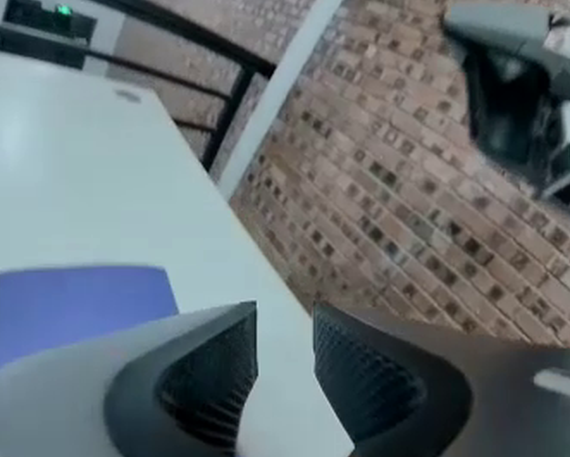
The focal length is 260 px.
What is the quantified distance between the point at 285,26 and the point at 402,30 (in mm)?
670

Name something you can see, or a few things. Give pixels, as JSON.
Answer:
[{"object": "blue rectangle", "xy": [81, 309]}]

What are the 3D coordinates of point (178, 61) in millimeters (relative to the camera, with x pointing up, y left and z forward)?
(1480, 983, 1938)

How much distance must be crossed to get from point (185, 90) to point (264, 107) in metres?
1.249

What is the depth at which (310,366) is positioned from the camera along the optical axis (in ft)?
0.837

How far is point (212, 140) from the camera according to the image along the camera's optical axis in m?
1.201

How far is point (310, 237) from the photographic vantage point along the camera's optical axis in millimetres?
1111

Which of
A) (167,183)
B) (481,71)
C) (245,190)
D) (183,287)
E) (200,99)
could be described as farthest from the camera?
(200,99)

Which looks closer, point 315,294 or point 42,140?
point 42,140

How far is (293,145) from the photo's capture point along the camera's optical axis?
3.729ft

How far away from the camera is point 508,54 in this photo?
0.116 metres

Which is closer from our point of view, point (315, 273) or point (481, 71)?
point (481, 71)

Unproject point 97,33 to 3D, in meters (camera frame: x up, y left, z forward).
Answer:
(3.902, 4.017, 3.762)

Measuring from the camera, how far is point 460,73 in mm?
658

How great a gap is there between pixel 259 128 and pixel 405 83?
24.44 inches

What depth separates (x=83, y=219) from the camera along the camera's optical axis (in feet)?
0.776

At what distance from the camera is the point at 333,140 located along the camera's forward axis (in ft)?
3.285

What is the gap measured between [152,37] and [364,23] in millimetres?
3010
